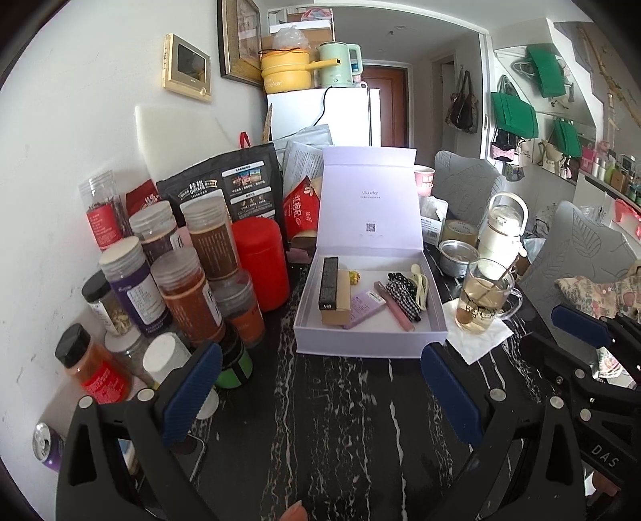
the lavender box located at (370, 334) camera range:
31.9cm
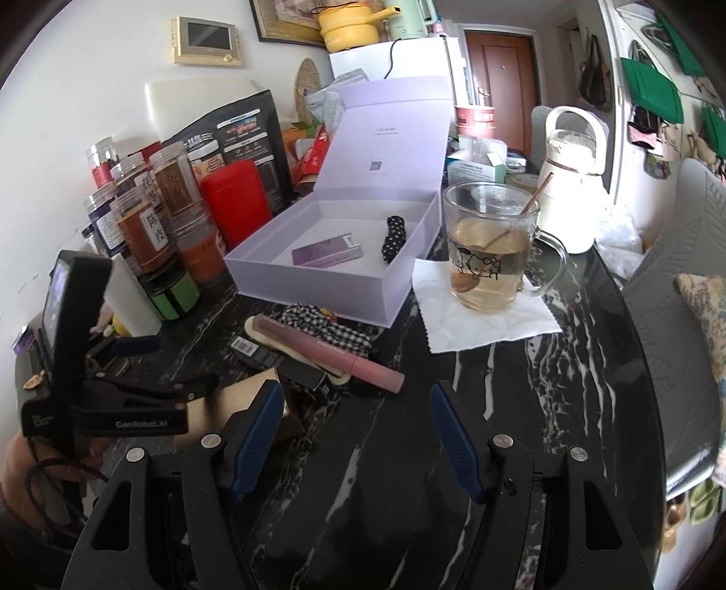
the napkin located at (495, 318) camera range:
24.5cm
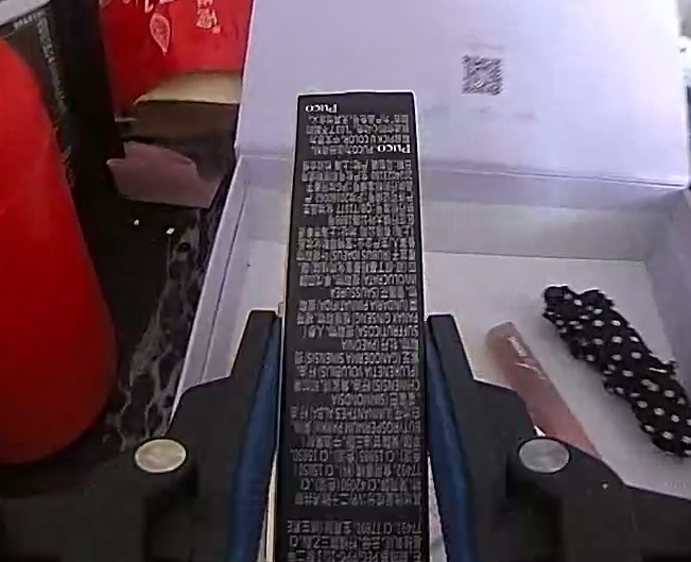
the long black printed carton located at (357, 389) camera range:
11.0cm
